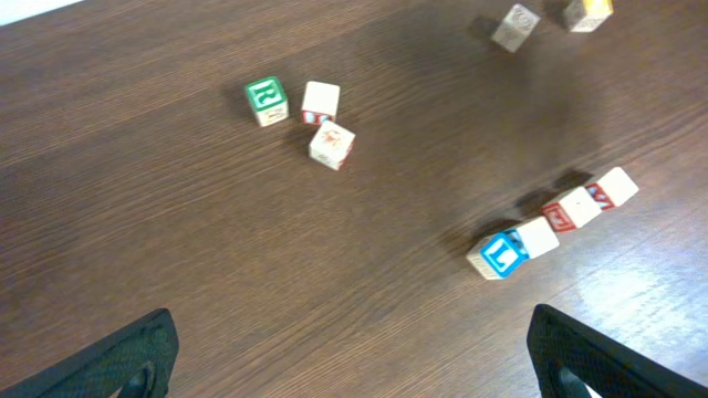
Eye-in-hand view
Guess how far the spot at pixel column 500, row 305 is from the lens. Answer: Around 0.332 m.
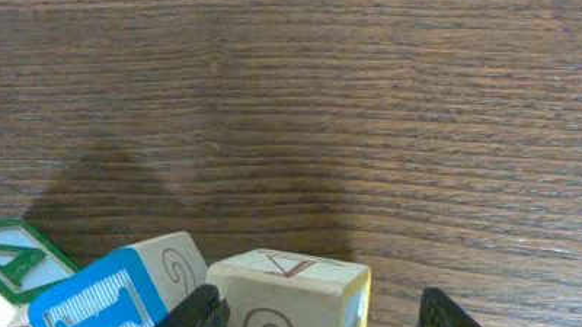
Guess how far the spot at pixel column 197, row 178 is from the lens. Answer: Around 0.138 m.
